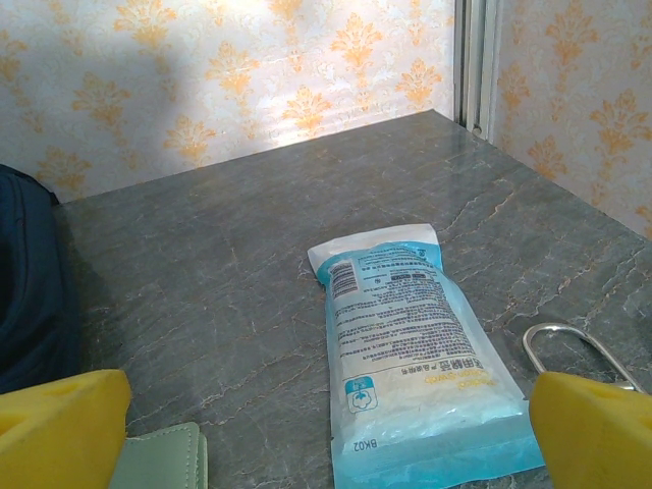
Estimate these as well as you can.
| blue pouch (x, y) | (x=413, y=357) |
